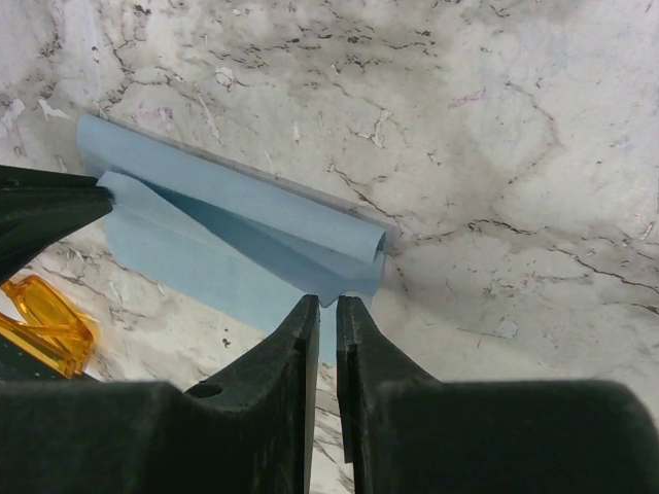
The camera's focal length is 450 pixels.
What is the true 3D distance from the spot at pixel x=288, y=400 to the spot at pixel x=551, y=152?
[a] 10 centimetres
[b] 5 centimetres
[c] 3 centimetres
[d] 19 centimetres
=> [a]
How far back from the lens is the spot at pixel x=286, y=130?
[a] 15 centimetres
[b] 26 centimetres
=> [a]
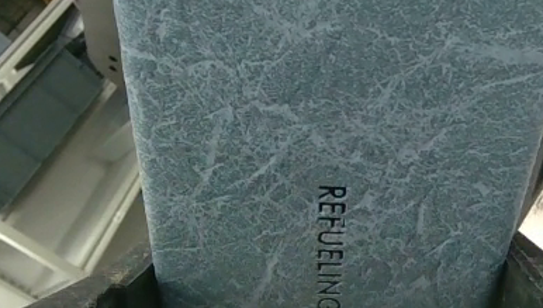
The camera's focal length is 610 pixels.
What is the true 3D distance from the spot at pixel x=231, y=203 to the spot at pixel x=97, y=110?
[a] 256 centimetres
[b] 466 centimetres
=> [a]
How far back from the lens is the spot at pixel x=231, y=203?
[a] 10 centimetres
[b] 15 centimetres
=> [a]
